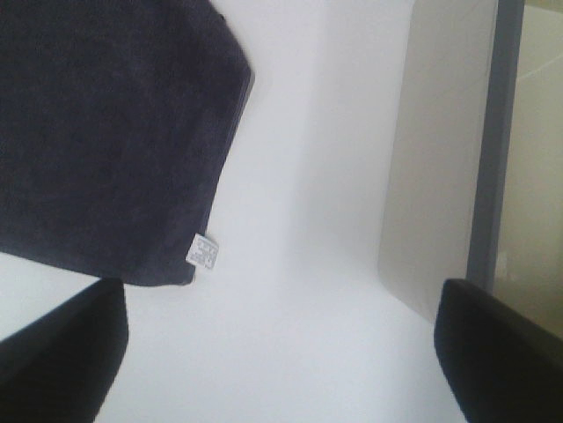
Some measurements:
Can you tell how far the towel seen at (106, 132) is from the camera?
About 374 mm from the camera.
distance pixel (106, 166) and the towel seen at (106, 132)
That's roughly 28 mm.
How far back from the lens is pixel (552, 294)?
It's about 425 mm away.
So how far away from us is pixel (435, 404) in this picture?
That's 388 mm.
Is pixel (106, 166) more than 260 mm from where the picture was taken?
yes
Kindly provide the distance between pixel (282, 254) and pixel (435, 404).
approx 187 mm
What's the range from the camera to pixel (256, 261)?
Estimated at 380 mm.
